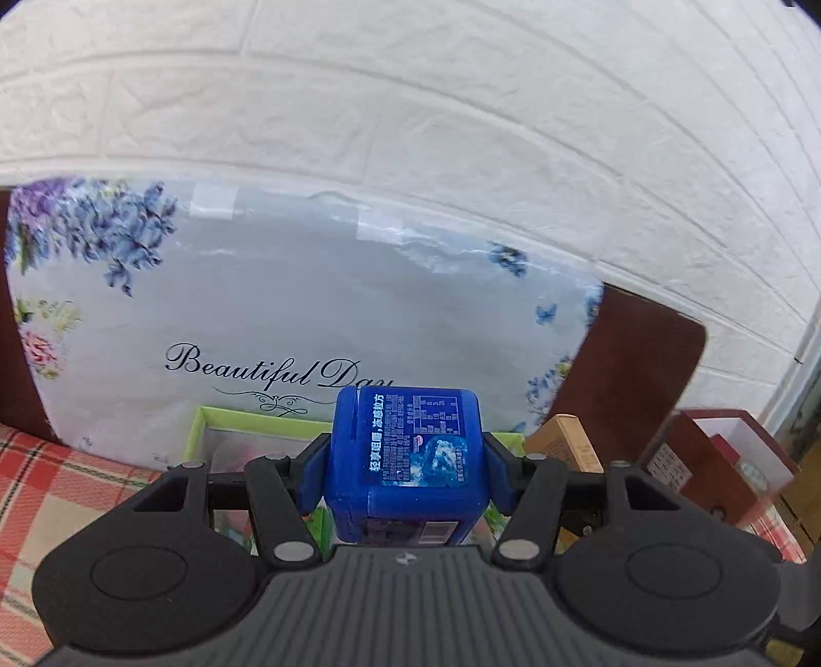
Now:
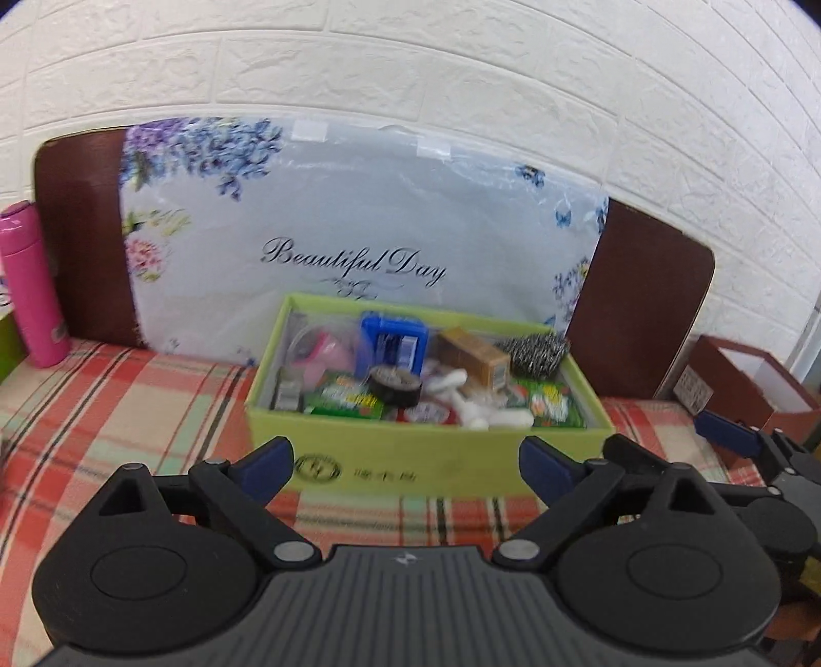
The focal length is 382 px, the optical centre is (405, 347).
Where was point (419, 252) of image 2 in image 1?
[359, 363]
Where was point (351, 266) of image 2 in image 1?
[274, 378]
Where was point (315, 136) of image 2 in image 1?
[222, 209]
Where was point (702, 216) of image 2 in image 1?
[699, 288]
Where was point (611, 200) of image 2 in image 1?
[605, 286]
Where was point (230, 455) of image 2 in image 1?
hidden
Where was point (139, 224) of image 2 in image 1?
[29, 315]
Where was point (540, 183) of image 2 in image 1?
[521, 272]
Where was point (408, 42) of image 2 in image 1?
[354, 71]
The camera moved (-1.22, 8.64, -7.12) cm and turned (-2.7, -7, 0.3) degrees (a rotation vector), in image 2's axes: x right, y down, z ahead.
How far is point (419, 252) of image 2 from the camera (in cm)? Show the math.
Match in image 1: (359, 363)
Lens distortion: small
Corrected for the turn = (359, 363) rotated by (2.7, 7, -0.3) degrees = (406, 345)
Parallax in y = 345 - 252 = 93 px
Pixels from centre = 345 - 347 = -2 px
Depth = (focal length * move down - pixels from centre * move ahead) / parallax = (382 * 8.64 - (-2) * (-7.12)) / 93 = (3300.48 - 14.24) / 93 = 3286.24 / 93 = 35.3 cm
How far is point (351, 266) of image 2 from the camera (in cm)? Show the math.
Match in image 1: (274, 378)
Lens distortion: small
Corrected for the turn = (274, 378) rotated by (2.7, 7, -0.3) degrees = (325, 360)
Parallax in y = 360 - 266 = 94 px
Pixels from centre = 360 - 347 = 13 px
Depth = (focal length * move down - pixels from centre * move ahead) / parallax = (382 * 8.64 - 13 * (-7.12)) / 94 = (3300.48 - (-92.56)) / 94 = 3393.04 / 94 = 36.1 cm
